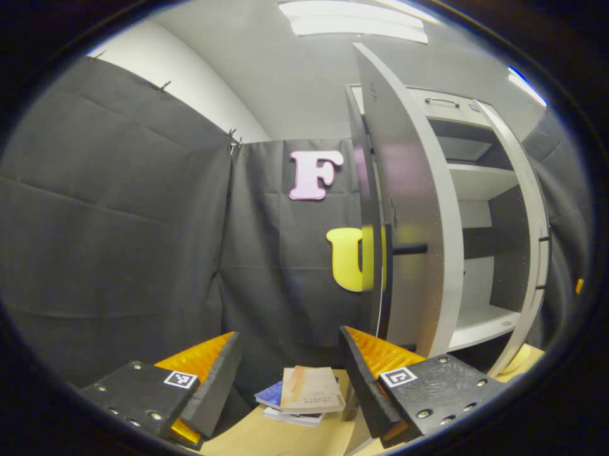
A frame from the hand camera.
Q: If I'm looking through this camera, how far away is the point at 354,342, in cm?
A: about 11.8 centimeters
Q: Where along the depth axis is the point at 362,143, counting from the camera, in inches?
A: about 16.7 inches
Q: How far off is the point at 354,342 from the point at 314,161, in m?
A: about 1.103 meters
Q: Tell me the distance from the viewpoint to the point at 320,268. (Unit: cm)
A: about 90.9 centimeters
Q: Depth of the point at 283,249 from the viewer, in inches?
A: about 37.1 inches
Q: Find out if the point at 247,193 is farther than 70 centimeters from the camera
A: yes
